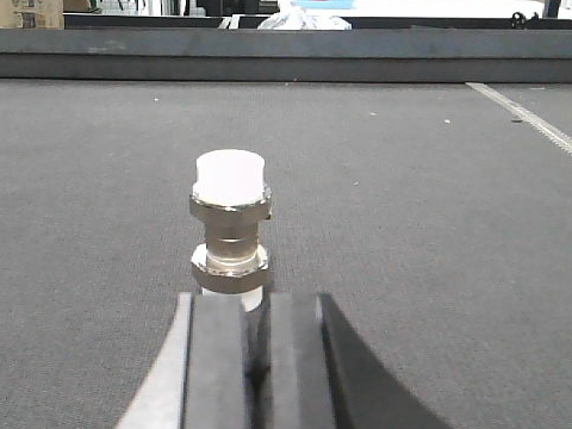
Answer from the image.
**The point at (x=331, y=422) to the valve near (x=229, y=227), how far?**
The actual distance between the point at (x=331, y=422) and the valve near (x=229, y=227) is close to 26.3 cm.

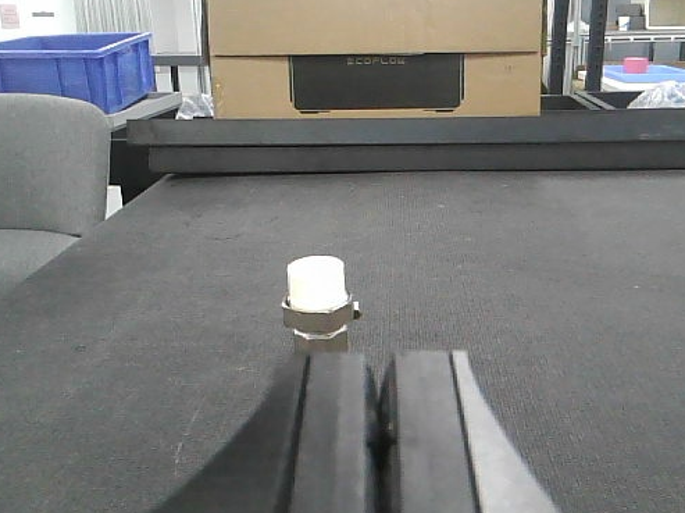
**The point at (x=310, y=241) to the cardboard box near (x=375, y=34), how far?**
The actual distance between the point at (x=310, y=241) and the cardboard box near (x=375, y=34) is close to 33.1 cm.

